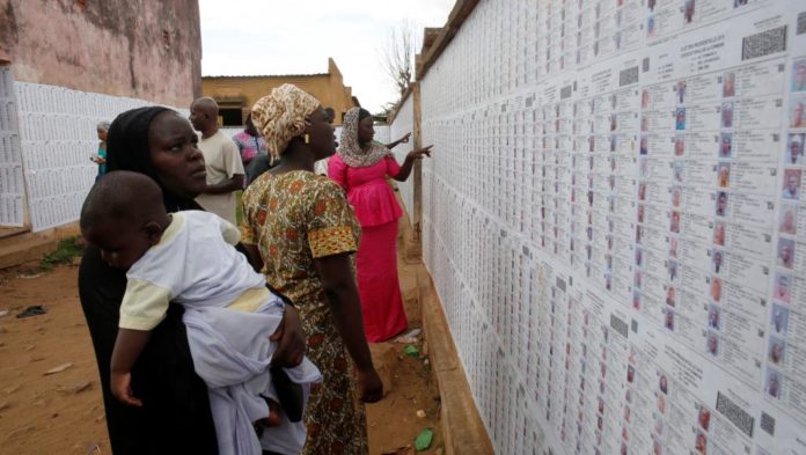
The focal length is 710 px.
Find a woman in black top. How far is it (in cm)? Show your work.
Location: (169, 339)
Edges: (152, 107), (166, 450)
Size in pixels = √((166 − 152)² + (450 − 107)²) = 343 px
Physical size ≈ 100.7 cm
Distance = focal length × physical size ÷ size in pixels = 710 × 100.7 ÷ 343 = 208.4 cm
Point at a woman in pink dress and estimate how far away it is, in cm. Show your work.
Location: (374, 219)
Edges: (363, 110), (386, 339)
Size in pixels = √((386 − 363)² + (339 − 110)²) = 230 px
Physical size ≈ 156.1 cm
Distance = focal length × physical size ÷ size in pixels = 710 × 156.1 ÷ 230 = 481.9 cm
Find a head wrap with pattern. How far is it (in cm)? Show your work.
Location: (283, 116)
Edges: (266, 147), (300, 89)
Size in pixels = √((300 − 266)² + (147 − 89)²) = 67 px
Physical size ≈ 24.2 cm
Distance = focal length × physical size ÷ size in pixels = 710 × 24.2 ÷ 67 = 256.4 cm
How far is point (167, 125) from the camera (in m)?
2.14
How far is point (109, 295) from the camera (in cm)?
203.5
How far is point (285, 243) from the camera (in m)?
2.48
